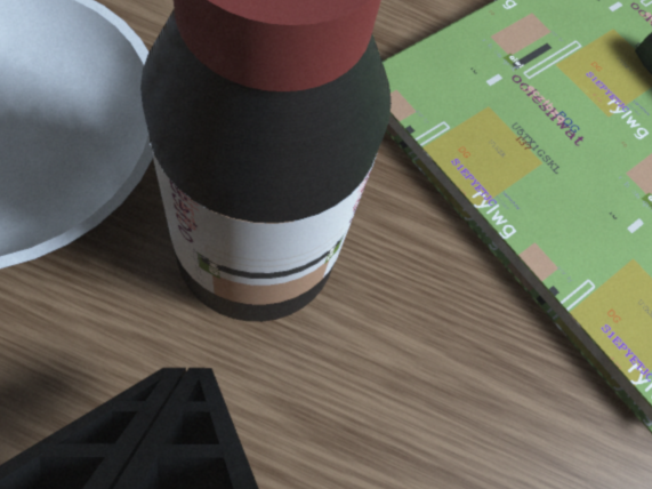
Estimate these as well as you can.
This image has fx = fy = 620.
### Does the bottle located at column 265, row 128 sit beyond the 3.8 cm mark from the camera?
Yes

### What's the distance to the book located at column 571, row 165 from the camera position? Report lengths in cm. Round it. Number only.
19

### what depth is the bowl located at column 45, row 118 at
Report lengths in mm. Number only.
177

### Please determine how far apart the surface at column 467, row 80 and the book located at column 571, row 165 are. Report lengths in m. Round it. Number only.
0.04

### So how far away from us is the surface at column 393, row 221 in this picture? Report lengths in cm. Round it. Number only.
18

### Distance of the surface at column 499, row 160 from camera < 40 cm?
Yes

